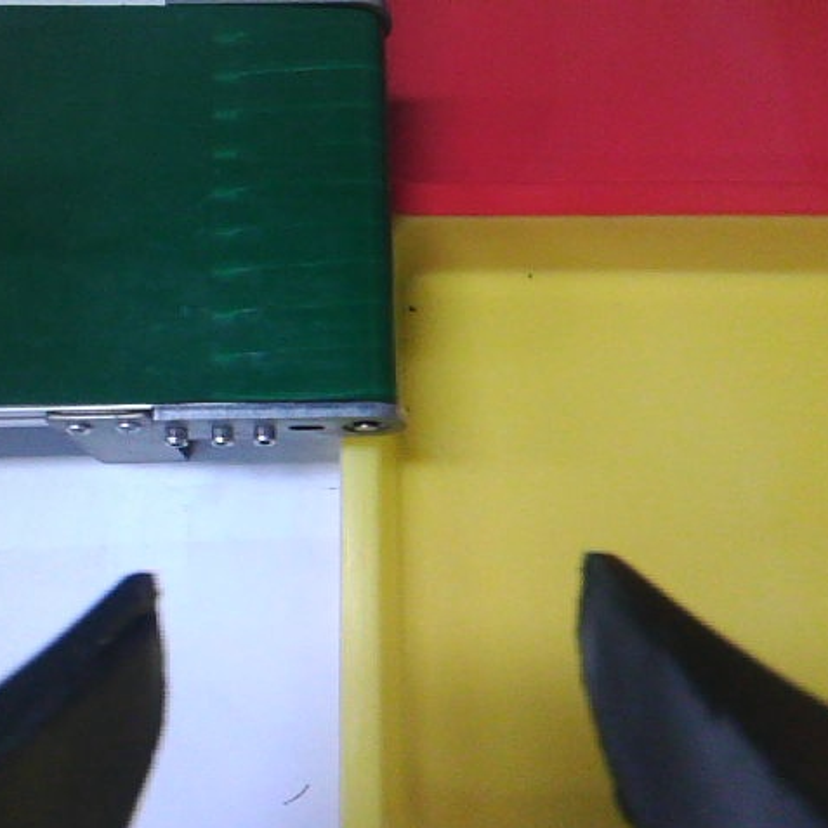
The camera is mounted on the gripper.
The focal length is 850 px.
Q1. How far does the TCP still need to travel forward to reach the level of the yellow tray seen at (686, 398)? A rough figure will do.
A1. about 22 cm

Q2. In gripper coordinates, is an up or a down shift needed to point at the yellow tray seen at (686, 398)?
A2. down

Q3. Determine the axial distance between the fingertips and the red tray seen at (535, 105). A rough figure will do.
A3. about 30 cm

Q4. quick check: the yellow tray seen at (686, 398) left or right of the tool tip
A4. right

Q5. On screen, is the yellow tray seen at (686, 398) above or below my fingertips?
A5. above

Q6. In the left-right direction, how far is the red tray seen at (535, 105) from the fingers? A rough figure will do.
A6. right: 7 cm

